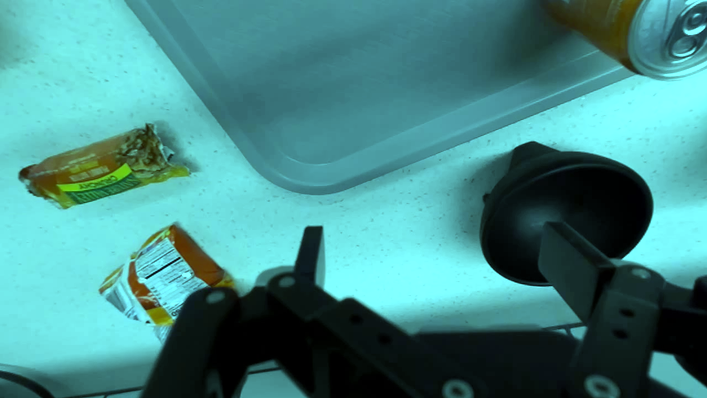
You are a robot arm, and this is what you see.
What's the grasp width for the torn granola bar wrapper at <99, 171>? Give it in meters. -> Approx. 0.043 metres
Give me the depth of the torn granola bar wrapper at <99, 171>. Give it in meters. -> Approx. 0.307 metres
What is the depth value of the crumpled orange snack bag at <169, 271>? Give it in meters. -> Approx. 0.370 metres
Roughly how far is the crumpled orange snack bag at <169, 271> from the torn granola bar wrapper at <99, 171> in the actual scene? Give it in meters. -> Approx. 0.110 metres
